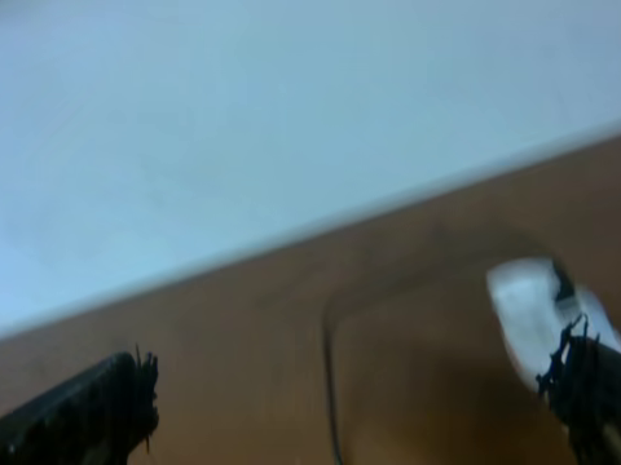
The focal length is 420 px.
Which one is closer up, the spot at pixel (290, 423) or the spot at pixel (167, 80)? Use a full sentence.
Of the spot at pixel (167, 80) and the spot at pixel (290, 423), the one nearer the lens is the spot at pixel (290, 423).

Which is more close to camera, the spot at pixel (114, 198) or the spot at pixel (386, 53)? Use a full sentence.
Measured from the camera, the closer of the spot at pixel (114, 198) and the spot at pixel (386, 53) is the spot at pixel (386, 53).

how far apart the spot at pixel (386, 53) and the spot at pixel (600, 407)
Use a full sentence.
The actual distance between the spot at pixel (386, 53) and the spot at pixel (600, 407) is close to 18.1 inches.

Along the viewing direction, how far away is the spot at pixel (293, 373)? Use a full sentence.
The distance between the lens and the spot at pixel (293, 373) is 16.0 inches.

